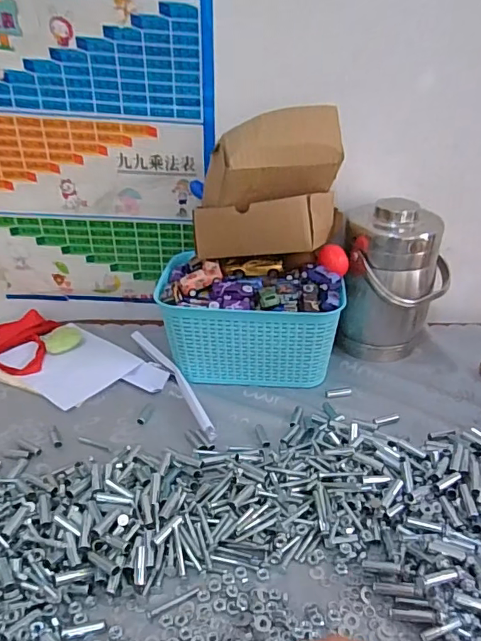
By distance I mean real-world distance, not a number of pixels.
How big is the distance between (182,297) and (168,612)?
17.23 inches

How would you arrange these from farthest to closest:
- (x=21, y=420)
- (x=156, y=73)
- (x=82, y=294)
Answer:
(x=82, y=294) → (x=156, y=73) → (x=21, y=420)

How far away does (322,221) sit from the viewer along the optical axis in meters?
0.763

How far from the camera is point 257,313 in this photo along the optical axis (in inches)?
28.15

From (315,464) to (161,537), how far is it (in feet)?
0.675

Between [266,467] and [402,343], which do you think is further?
[402,343]

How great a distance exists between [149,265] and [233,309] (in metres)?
0.277

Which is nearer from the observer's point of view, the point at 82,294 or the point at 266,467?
the point at 266,467

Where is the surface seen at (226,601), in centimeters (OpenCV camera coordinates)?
(-1.5, 28.4, 45.4)

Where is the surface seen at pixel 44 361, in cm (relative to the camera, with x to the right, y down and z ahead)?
(-32.0, 7.7, 84.1)

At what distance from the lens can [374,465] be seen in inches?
22.74

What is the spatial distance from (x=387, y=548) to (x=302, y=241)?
1.397 ft

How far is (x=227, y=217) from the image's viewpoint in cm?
73.7

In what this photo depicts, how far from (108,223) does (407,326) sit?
1.768 ft

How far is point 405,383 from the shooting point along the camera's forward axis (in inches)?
30.77

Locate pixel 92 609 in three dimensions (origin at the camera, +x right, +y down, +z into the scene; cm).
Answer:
(-14.8, 28.9, 45.6)

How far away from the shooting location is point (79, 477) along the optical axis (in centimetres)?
58.8

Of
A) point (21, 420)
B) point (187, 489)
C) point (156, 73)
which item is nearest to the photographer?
point (187, 489)

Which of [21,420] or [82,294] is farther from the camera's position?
[82,294]

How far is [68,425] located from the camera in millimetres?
707

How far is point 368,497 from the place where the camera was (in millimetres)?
547

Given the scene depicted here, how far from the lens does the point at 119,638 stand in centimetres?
42.8
